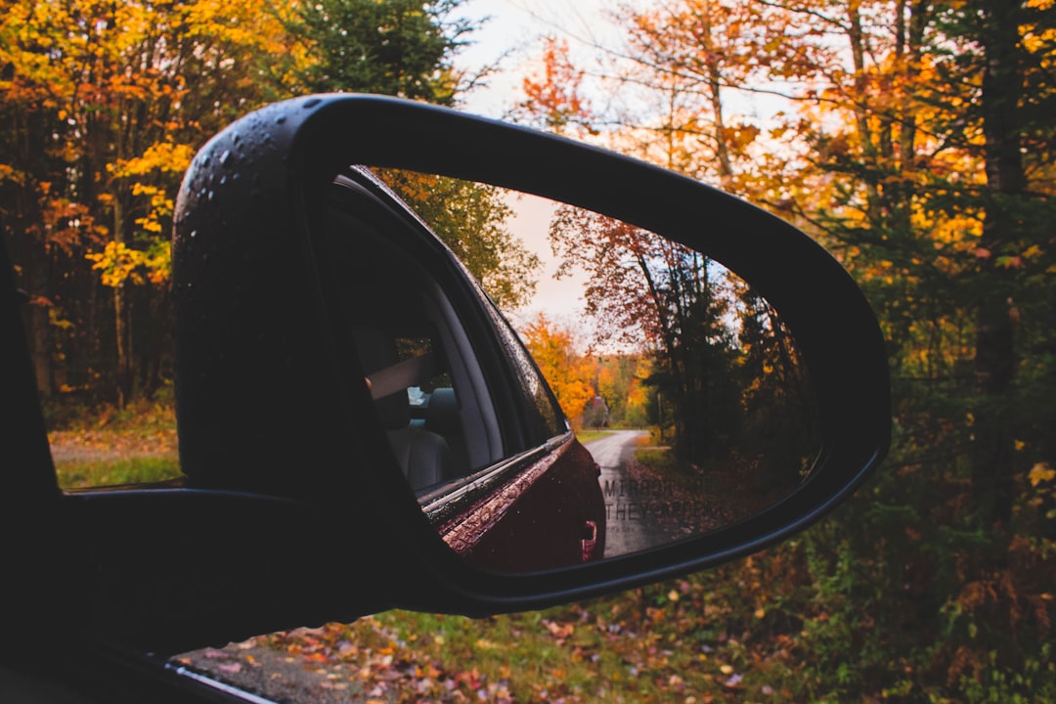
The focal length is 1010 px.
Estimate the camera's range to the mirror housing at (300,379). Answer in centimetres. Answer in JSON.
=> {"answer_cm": 30.4}
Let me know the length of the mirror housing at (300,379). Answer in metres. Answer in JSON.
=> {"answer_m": 0.230}
